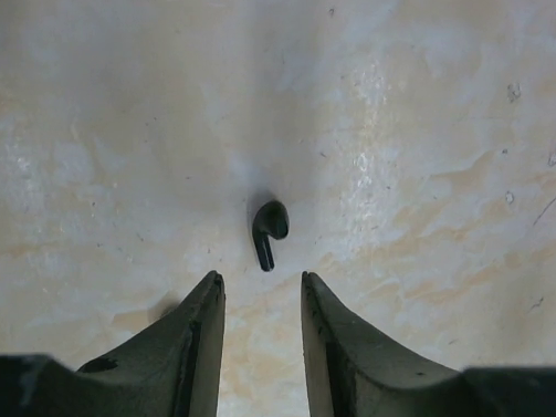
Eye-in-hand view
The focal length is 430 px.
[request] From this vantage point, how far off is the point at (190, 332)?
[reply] 0.103 m
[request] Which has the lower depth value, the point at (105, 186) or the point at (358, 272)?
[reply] the point at (105, 186)
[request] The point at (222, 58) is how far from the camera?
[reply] 0.154 m
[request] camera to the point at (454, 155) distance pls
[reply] 0.185 m
